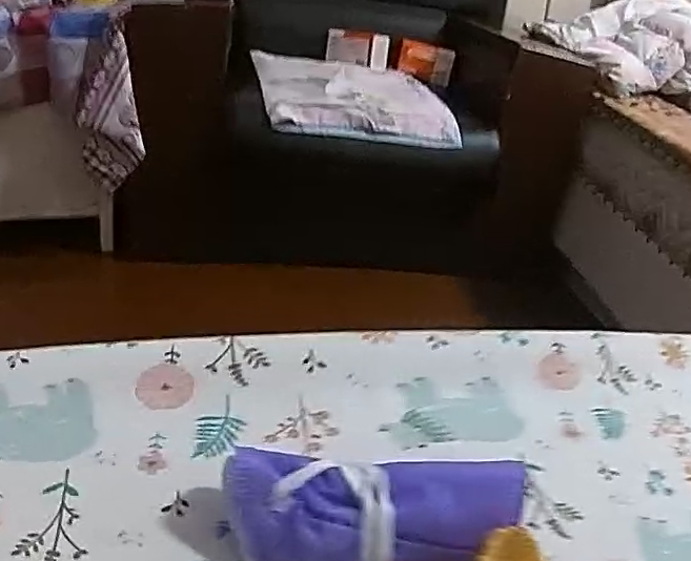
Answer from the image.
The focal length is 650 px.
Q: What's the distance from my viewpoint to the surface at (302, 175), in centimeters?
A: 121.6 centimeters
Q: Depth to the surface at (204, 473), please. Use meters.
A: 0.223 meters
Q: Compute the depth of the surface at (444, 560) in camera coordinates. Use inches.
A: 7.5 inches
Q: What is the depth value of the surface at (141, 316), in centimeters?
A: 115.1 centimeters
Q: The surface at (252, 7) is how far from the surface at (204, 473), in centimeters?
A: 147.9 centimeters
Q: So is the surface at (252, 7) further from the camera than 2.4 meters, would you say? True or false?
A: False
